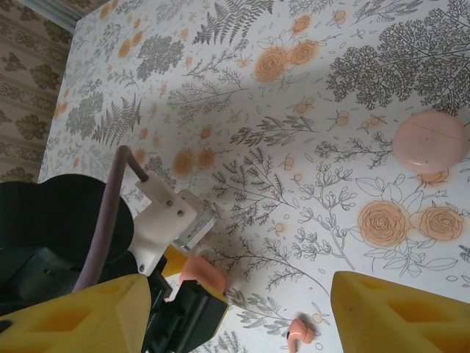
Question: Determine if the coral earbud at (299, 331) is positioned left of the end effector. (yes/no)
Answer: No.

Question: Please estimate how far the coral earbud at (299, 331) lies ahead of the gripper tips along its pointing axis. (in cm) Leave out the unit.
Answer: 10.0

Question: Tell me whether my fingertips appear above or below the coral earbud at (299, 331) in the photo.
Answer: Above.

